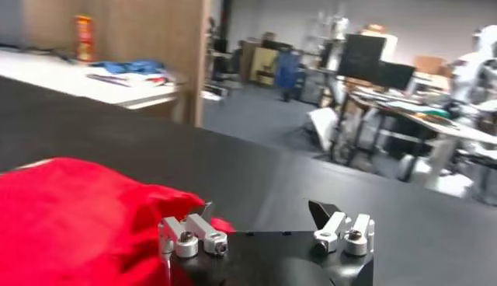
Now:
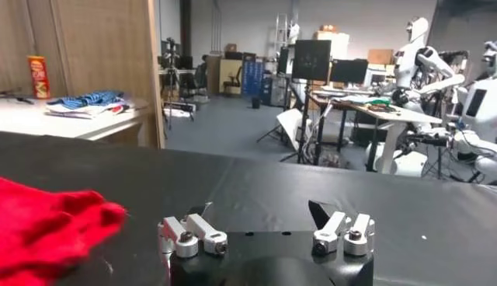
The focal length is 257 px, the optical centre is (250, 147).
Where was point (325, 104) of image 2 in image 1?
[367, 107]
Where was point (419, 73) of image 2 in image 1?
[479, 87]
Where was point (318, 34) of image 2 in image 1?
[362, 33]
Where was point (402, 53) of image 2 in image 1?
[463, 62]
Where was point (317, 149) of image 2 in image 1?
[351, 153]
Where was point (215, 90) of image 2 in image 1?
[246, 78]
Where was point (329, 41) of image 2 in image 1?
[385, 39]
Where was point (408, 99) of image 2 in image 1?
[459, 114]
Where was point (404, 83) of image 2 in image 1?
[460, 96]
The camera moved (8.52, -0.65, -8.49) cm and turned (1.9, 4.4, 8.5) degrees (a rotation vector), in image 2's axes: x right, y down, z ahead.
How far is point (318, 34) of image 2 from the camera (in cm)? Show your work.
Same point in image 1: (362, 33)
Lens distortion: small
Without the rotation = (362, 33) rotated by (-1.9, -4.4, -8.5) degrees = (321, 33)
Disparity in x = 321 - 318 = 3 px, too small to triangulate
Depth by eye ≈ 619.4 cm
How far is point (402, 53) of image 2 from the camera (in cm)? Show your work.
Same point in image 1: (463, 62)
Lens distortion: small
Without the rotation = (463, 62) rotated by (-1.9, -4.4, -8.5) degrees = (417, 49)
Disparity in x = 417 - 402 = 15 px
Pixels from centre = 417 - 250 = 167 px
Depth = (focal length · move right - pixels from centre · move ahead) / disparity = (257 · 8.52 - 167 · (-8.49)) / 15 = (2189.64 - (-1417.83)) / 15 = 3607.47 / 15 = 240.5 cm
